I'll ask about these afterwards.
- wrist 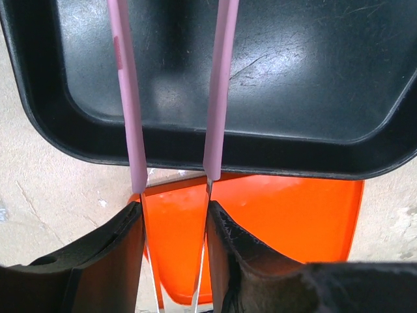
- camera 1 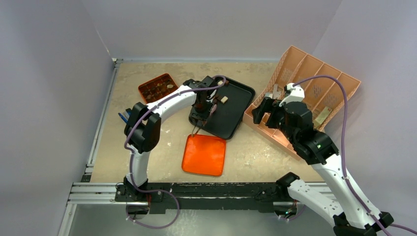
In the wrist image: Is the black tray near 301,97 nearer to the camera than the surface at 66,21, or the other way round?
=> surface at 66,21
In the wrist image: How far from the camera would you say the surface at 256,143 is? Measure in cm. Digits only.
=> 19.4
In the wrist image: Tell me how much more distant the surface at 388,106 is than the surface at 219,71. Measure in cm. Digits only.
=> 7.5
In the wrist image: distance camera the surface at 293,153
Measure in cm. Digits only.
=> 19.5
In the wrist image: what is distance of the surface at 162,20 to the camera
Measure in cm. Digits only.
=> 14.5
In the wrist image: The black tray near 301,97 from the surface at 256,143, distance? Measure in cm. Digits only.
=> 4.0
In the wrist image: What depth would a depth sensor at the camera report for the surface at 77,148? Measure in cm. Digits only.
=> 16.0
